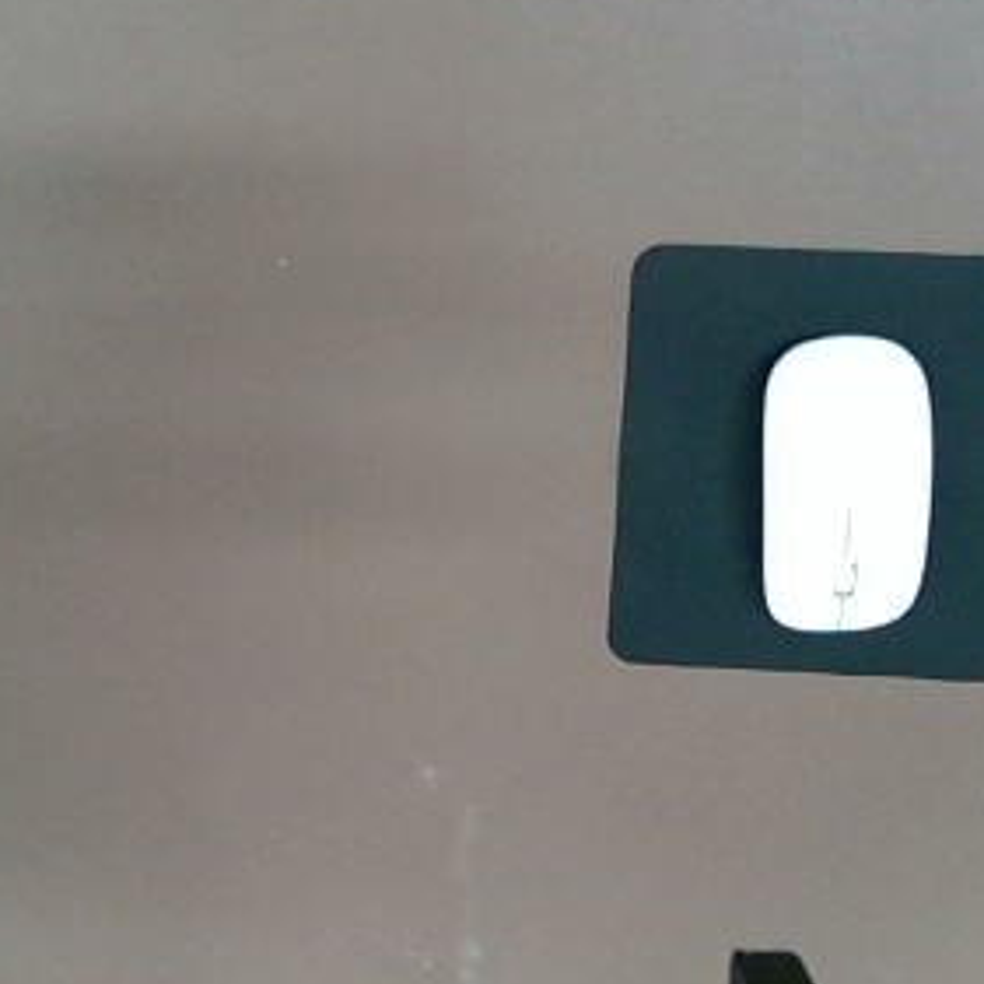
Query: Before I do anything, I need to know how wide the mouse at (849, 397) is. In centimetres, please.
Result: 5.8 cm.
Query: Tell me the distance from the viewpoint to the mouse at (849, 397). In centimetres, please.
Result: 47.4 cm.
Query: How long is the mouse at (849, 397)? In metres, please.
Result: 0.112 m.
